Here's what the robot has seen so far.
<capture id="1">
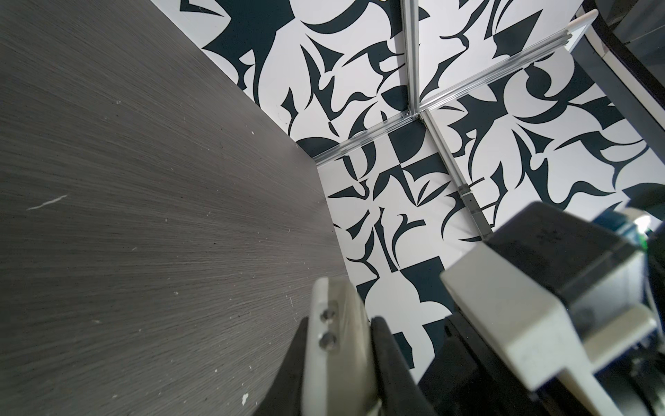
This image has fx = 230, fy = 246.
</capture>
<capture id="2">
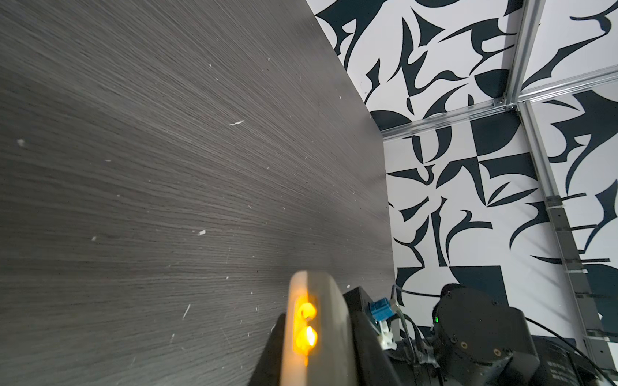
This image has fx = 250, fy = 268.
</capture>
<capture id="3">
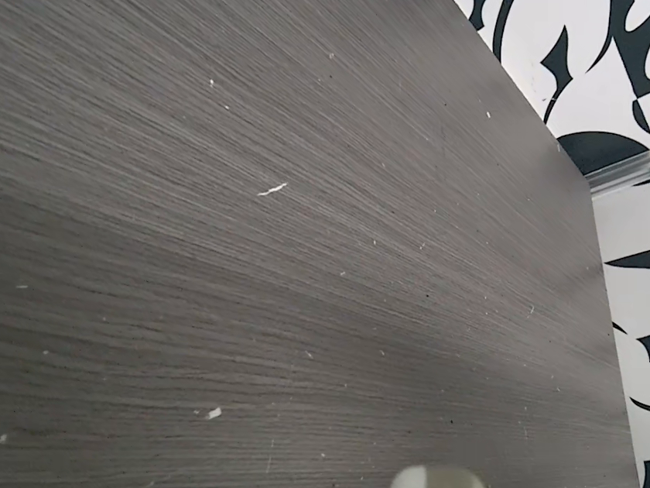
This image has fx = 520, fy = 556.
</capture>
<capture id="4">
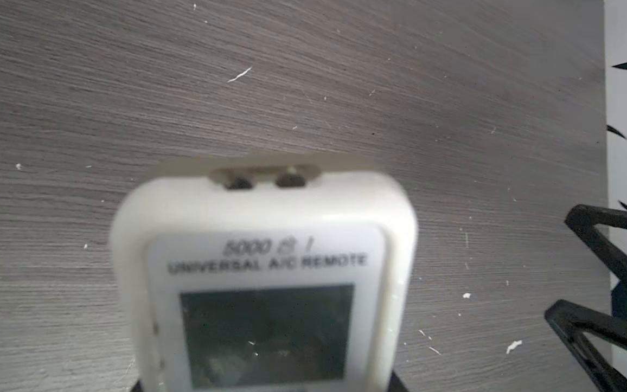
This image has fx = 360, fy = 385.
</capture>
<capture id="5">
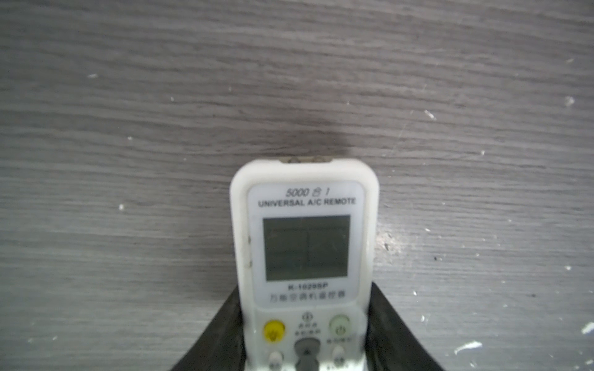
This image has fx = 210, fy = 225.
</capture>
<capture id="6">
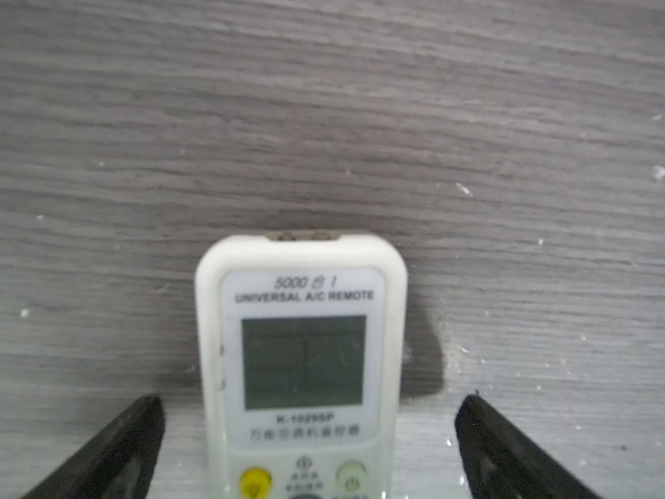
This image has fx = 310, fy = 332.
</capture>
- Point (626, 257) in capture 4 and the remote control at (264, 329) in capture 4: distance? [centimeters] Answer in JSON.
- {"estimate_cm": 30.7}
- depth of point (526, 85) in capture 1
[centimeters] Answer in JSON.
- {"estimate_cm": 78.2}
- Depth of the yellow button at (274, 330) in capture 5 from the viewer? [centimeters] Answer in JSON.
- {"estimate_cm": 7.8}
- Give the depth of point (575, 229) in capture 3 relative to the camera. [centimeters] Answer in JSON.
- {"estimate_cm": 72.9}
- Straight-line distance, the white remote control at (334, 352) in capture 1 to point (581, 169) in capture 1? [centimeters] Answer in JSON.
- {"estimate_cm": 95.0}
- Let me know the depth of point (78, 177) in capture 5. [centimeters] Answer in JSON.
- {"estimate_cm": 8.1}
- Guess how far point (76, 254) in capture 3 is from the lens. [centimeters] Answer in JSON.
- {"estimate_cm": 22.3}
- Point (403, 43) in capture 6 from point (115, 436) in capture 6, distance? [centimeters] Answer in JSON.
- {"estimate_cm": 11.9}
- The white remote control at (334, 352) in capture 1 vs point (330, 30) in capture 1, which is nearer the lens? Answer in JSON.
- {"estimate": "white remote control at (334, 352) in capture 1"}
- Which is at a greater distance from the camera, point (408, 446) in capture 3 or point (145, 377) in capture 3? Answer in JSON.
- {"estimate": "point (408, 446) in capture 3"}
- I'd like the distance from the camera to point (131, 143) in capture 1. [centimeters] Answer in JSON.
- {"estimate_cm": 23.7}
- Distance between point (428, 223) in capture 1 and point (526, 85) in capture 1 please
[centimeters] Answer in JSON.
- {"estimate_cm": 54.5}
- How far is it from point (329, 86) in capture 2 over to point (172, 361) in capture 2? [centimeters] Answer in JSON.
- {"estimate_cm": 49.4}
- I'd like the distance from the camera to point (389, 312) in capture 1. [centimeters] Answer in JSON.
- {"estimate_cm": 75.6}
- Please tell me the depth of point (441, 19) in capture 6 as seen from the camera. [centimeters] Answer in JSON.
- {"estimate_cm": 8.0}
